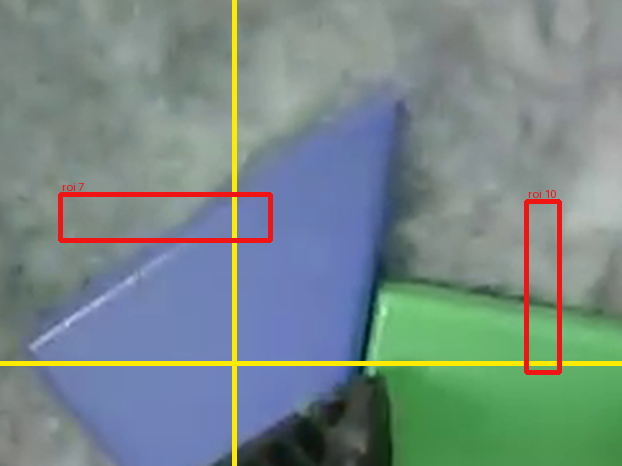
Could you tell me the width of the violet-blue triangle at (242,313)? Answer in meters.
0.023 meters.

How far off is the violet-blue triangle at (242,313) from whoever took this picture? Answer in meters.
0.122 meters.

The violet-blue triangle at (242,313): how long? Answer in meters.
0.040 meters.

